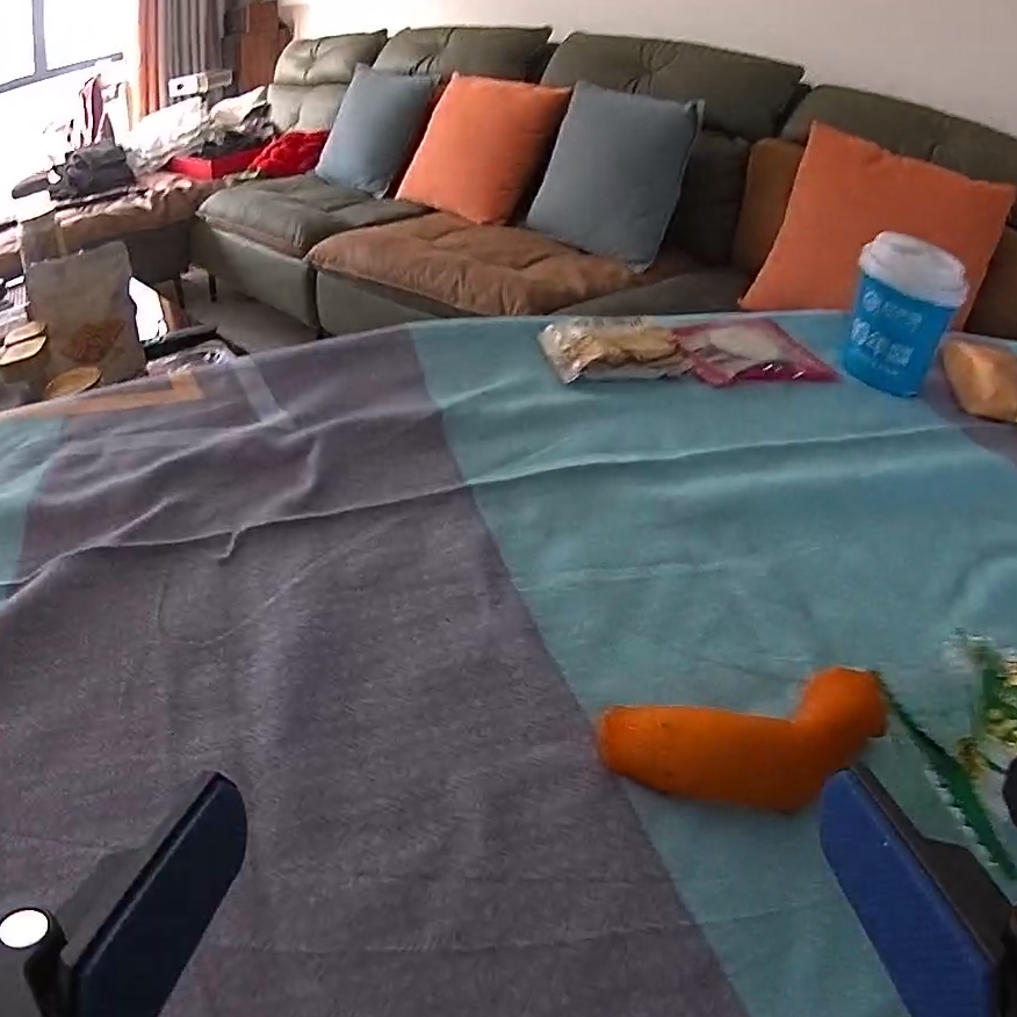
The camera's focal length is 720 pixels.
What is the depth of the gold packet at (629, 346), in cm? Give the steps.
Actual size ~ 6.4 cm
Edges: (543, 352), (679, 344)
Size in the image = sqrt((679 - 543)**2 + (352 - 344)**2) = 136 px
Distance from the camera = focal length * actual size / size in the image = 720 * 6.4 / 136 = 33.9 cm
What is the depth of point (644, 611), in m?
0.209
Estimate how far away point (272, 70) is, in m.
2.564
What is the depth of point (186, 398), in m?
0.281
